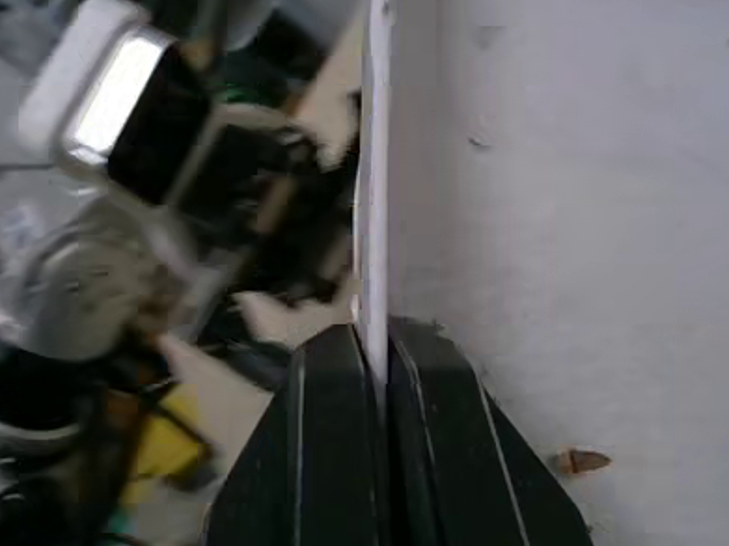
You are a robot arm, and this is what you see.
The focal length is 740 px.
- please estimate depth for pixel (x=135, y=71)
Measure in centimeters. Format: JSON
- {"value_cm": 17.6}
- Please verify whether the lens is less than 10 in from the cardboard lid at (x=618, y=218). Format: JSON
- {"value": true}
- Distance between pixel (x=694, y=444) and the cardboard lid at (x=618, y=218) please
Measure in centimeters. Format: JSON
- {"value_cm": 4.3}
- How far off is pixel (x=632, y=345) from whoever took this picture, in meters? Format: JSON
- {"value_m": 0.131}
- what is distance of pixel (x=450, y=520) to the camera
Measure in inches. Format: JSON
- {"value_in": 2.4}
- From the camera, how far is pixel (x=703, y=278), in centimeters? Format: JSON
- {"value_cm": 14.1}
